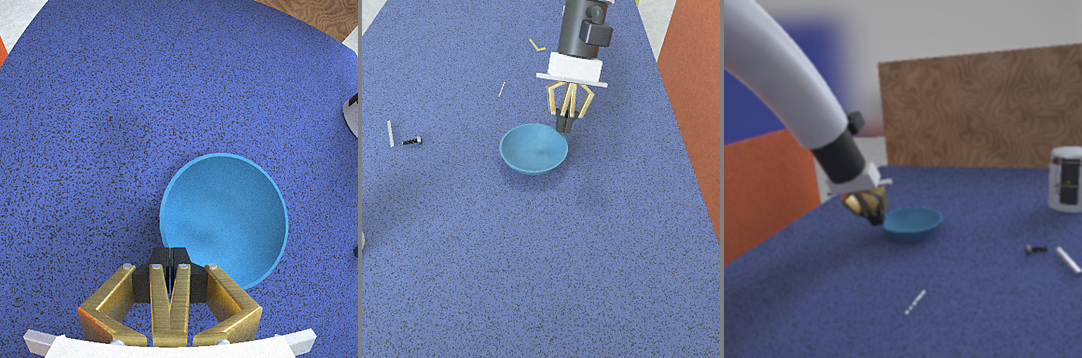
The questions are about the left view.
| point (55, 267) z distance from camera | 15.6 cm |
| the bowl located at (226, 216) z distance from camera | 19.7 cm |
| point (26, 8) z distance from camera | 113.7 cm |
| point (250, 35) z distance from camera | 30.3 cm |
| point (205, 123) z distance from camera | 22.7 cm |
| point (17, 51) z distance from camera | 21.0 cm |
